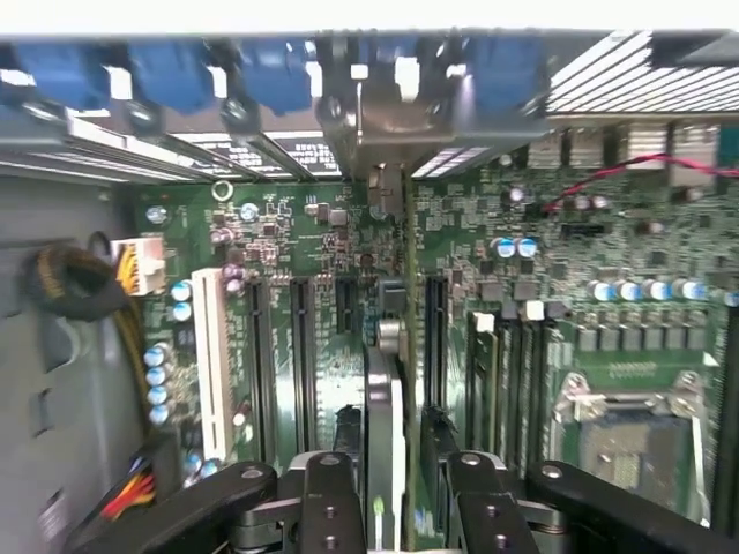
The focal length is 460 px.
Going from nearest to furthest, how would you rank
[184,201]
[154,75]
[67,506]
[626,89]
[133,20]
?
[133,20] → [154,75] → [626,89] → [67,506] → [184,201]

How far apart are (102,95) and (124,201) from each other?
12.6cm

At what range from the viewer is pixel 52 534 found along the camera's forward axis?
159 mm

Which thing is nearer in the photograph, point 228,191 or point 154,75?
point 154,75

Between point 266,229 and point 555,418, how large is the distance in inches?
6.40

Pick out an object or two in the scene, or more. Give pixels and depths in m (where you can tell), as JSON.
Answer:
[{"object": "empty CPU socket", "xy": [629, 443], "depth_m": 0.219}, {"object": "green motherboard", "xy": [313, 231], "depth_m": 0.205}, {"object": "gpu", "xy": [387, 394]}]

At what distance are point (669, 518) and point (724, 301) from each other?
17.5cm

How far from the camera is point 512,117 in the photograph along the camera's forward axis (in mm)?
94

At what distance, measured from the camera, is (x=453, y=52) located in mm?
85

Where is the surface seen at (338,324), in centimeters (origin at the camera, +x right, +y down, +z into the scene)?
(-1.3, 1.9, 20.8)

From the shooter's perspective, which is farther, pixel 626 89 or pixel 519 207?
pixel 519 207

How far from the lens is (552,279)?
0.209 metres

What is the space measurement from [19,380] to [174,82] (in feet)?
0.395

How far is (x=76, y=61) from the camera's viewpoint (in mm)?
81

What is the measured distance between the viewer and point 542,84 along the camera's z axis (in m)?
0.093

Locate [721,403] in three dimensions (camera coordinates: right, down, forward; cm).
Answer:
(17.1, 5.9, 21.8)

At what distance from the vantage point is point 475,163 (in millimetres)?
148

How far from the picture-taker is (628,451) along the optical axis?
21.9 cm
